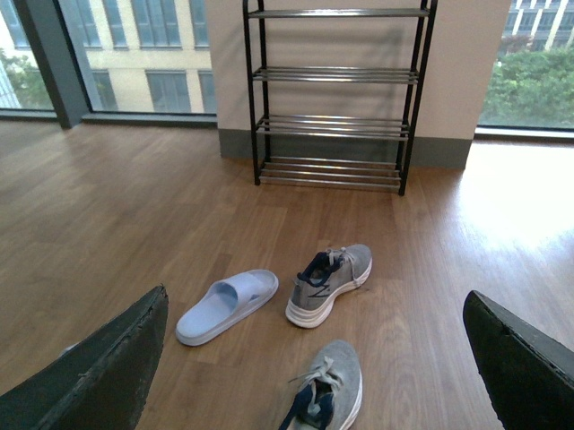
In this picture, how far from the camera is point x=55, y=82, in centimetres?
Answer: 172.2
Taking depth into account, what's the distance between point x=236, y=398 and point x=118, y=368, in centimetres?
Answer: 60.0
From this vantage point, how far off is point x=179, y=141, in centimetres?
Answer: 166.0
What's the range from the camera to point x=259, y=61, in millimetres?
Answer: 1292
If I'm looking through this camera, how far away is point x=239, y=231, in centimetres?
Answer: 101.8
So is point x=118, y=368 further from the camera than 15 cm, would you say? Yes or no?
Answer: no
